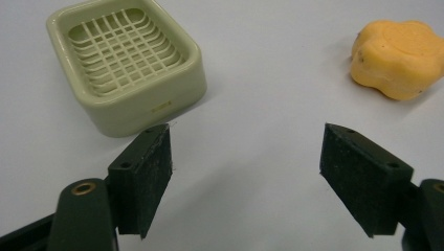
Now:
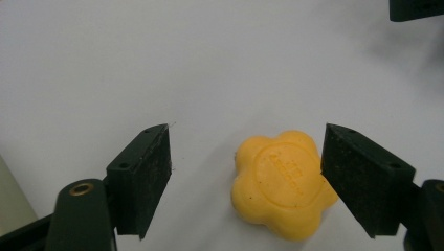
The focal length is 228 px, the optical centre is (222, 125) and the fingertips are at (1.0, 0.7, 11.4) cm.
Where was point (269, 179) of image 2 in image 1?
[397, 38]
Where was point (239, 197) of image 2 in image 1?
[371, 47]
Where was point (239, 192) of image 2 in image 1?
[370, 45]
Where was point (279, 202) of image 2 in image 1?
[406, 50]
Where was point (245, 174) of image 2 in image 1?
[375, 37]
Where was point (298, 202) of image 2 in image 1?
[424, 52]
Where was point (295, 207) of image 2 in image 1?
[422, 55]
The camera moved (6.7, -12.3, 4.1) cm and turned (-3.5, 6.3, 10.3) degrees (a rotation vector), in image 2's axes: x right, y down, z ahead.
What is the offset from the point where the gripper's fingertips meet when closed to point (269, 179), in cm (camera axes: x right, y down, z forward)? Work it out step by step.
In image 1: (397, 38)
Lens distortion: small
Corrected for the turn = (397, 38) rotated by (3.5, -6.3, -10.3) degrees = (346, 2)
Parallax in y = 2 − 179 = -177 px
Pixels from centre = 2 − 125 = -123 px
Depth = (focal length × move down − pixels from centre × move ahead) / parallax = (228 × (-12.3) − (-123) × 4.1) / (-177) = (-2804.4 − (-504.3)) / (-177) = -2300.1 / (-177) = 13.0 cm
Right of the camera = (x − centre x) × depth / focal length = (269 − 222) × 13.0 / 228 = 2.7 cm
Down from the camera = (y − centre y) × depth / focal length = (179 − 125) × 13.0 / 228 = 3.1 cm
From the fingertips = (right, down, depth) − fingertips = (2.7, 3.1, 13.0) − (1.0, 0.7, 11.4) = (1.7, 2.4, 1.6) cm
Is that point where the fingertips would close? no
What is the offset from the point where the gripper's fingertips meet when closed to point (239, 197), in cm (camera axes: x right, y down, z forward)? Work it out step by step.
In image 1: (371, 47)
Lens distortion: small
Corrected for the turn = (371, 47) rotated by (3.5, -6.3, -10.3) degrees = (324, 14)
Parallax in y = 14 − 197 = -183 px
Pixels from centre = 14 − 125 = -111 px
Depth = (focal length × move down − pixels from centre × move ahead) / parallax = (228 × (-12.3) − (-111) × 4.1) / (-183) = (-2804.4 − (-455.1)) / (-183) = -2349.3 / (-183) = 12.8 cm
Right of the camera = (x − centre x) × depth / focal length = (239 − 222) × 12.8 / 228 = 1.0 cm
Down from the camera = (y − centre y) × depth / focal length = (197 − 125) × 12.8 / 228 = 4.0 cm
From the fingertips = (right, down, depth) − fingertips = (1.0, 4.0, 12.8) − (1.0, 0.7, 11.4) = (0.0, 3.3, 1.4) cm
Is that point where the fingertips would close? no
